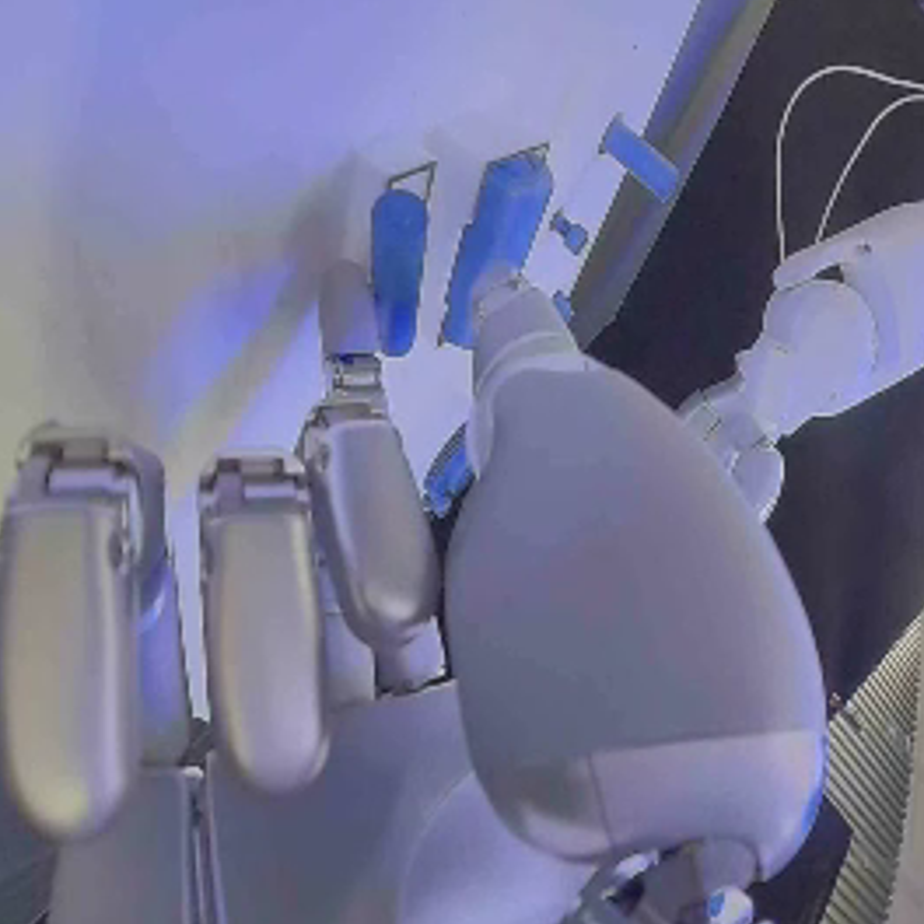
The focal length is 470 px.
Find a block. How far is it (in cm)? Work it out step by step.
Pixel: (495, 243)
Edge pixels: (462, 235), (525, 256)
Size in the image = √((525 − 462)² + (256 − 235)²) = 66 px
Physical size ≈ 2.3 cm
Depth = focal length × physical size / size in the image = 470 × 2.3 / 66 = 16.4 cm
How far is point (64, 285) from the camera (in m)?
0.071
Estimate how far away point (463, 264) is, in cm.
15.8
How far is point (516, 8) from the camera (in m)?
0.127
